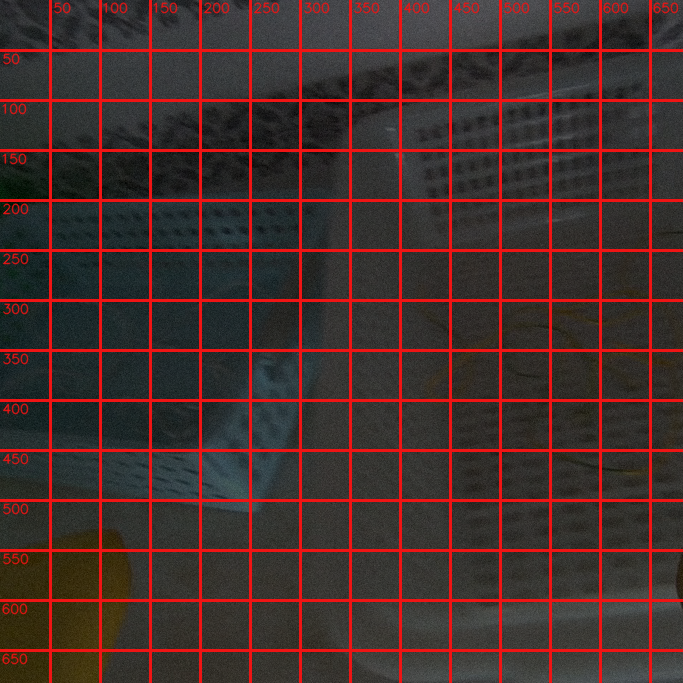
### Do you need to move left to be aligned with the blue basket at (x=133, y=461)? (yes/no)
yes

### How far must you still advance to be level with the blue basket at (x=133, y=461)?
approx. 16 centimeters

